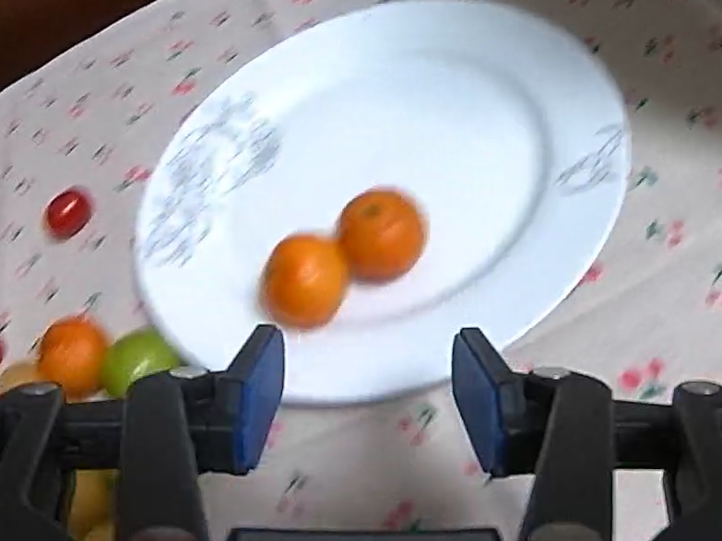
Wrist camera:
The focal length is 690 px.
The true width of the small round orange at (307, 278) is 1 inch.
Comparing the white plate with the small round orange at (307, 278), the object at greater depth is the white plate.
